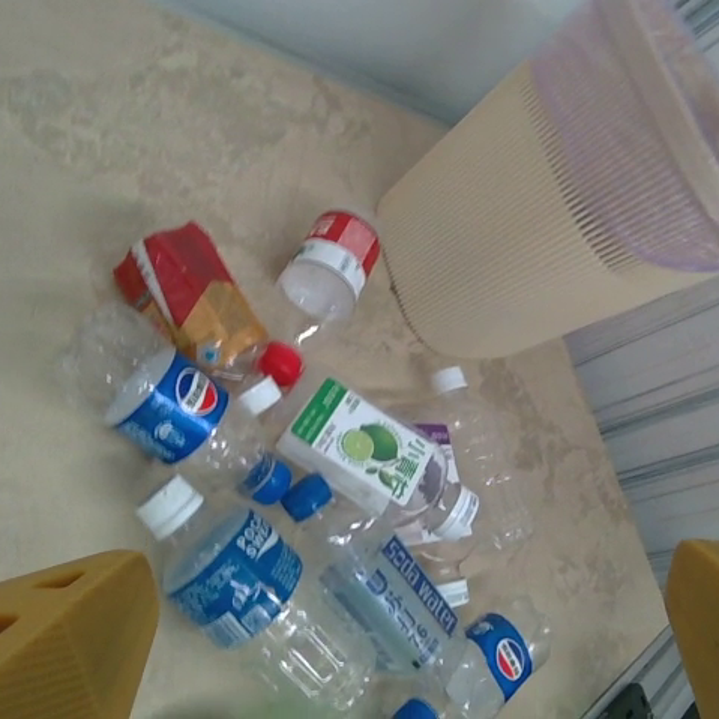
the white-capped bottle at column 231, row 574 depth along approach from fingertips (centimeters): 15
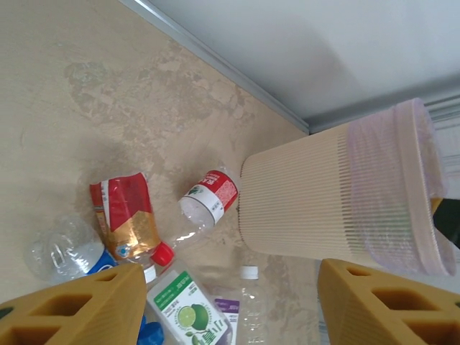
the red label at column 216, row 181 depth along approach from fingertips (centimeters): 30
